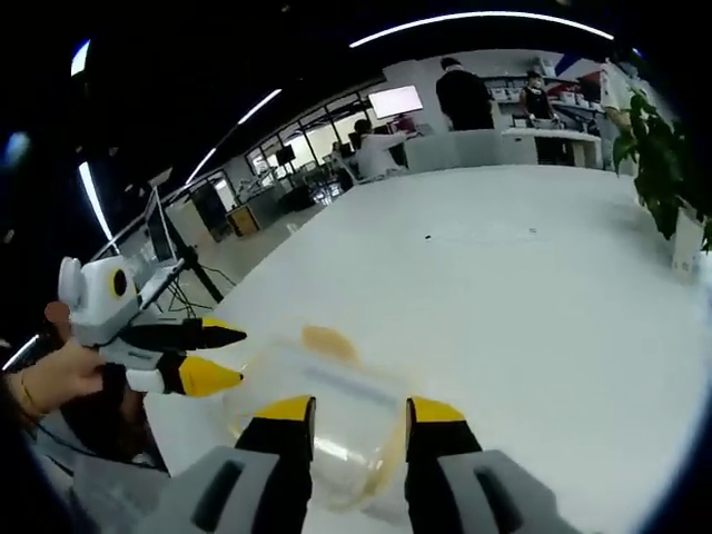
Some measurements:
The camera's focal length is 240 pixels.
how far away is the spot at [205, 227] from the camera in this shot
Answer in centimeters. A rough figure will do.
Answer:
478
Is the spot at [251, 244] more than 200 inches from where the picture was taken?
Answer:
No
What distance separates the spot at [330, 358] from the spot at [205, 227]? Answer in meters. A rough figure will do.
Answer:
6.02
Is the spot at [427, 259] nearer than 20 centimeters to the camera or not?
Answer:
No
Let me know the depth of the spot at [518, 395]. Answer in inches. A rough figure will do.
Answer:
6
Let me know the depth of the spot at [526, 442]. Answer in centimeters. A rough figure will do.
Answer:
12
